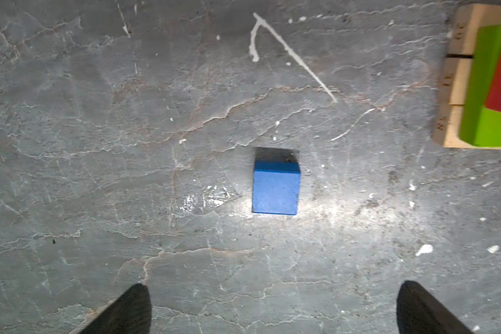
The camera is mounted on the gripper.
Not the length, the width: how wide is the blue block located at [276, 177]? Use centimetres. 3 centimetres.
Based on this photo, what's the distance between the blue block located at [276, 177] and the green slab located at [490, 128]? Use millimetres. 122 millimetres.
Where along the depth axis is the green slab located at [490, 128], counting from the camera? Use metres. 0.15 metres.
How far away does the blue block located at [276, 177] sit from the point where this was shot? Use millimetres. 175 millimetres.
